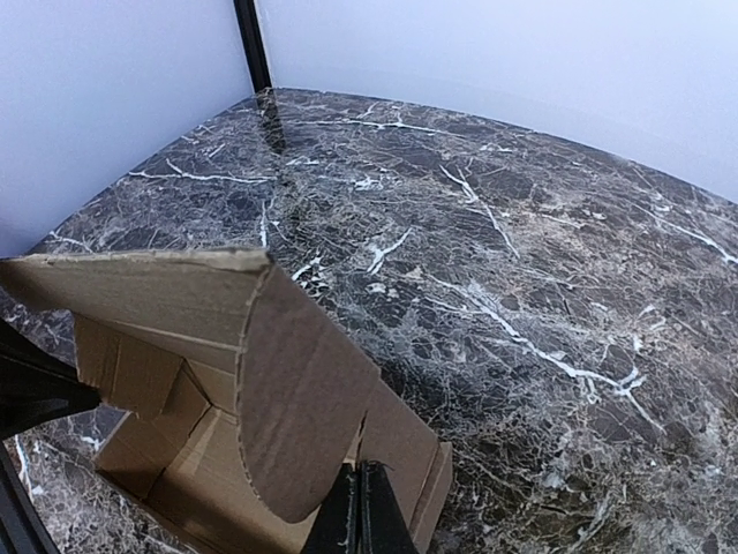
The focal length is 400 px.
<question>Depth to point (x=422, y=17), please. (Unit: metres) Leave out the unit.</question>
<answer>0.516</answer>
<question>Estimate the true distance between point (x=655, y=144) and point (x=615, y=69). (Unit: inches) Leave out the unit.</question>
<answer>4.8</answer>
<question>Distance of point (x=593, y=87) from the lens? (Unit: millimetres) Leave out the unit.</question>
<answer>441</answer>
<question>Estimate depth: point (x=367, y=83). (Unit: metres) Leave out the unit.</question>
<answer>0.657</answer>
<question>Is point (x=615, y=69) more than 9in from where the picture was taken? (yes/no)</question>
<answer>Yes</answer>
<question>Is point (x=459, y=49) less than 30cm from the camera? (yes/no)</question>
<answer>No</answer>
